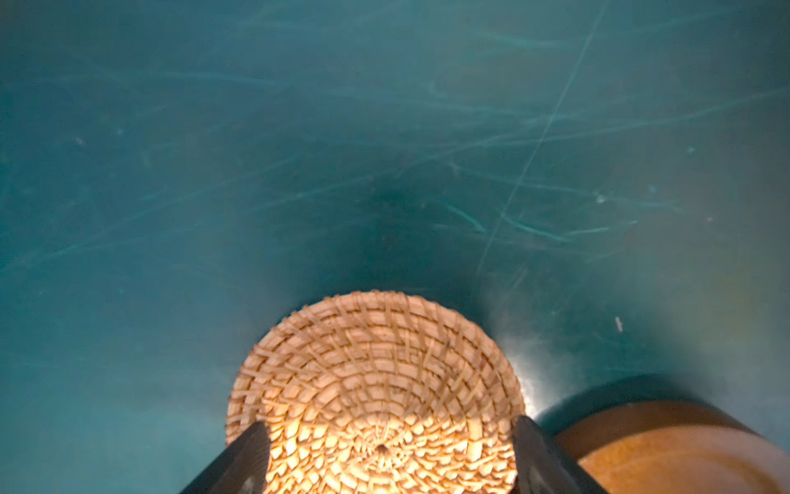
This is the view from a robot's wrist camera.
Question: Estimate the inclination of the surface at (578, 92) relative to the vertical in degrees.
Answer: Roughly 90 deg.

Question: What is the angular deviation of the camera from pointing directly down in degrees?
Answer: Roughly 13 deg.

